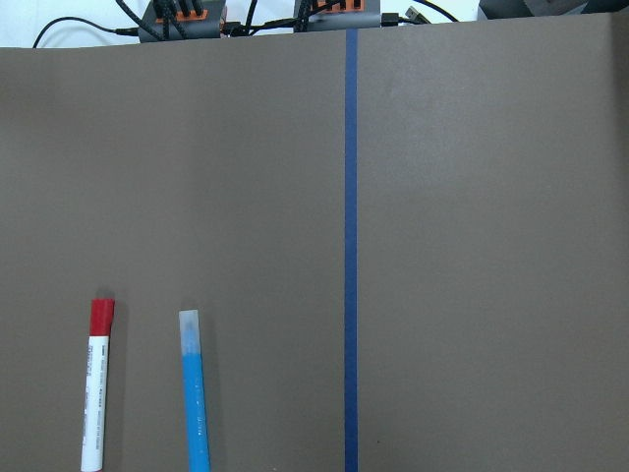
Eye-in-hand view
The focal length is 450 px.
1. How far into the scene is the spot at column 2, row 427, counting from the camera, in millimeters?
About 383 mm
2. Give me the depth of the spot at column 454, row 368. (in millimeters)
About 351 mm
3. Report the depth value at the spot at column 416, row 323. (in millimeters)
About 359 mm
